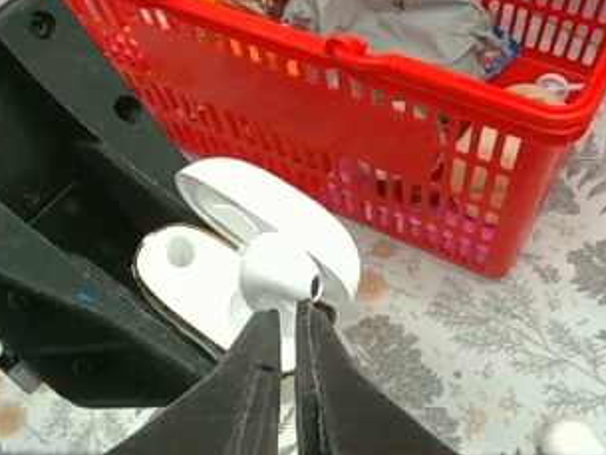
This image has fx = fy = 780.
in the picture how much farther away the spot at (448, 96) is than the spot at (151, 442)
Answer in cm. Answer: ~36.7 centimeters
Tell me the distance from the viewpoint to the spot at (390, 414). Answer in cm. Answer: ~9.2 centimeters
Is it the spot at (66, 66) or the spot at (279, 237) that's closer to the camera? Answer: the spot at (279, 237)
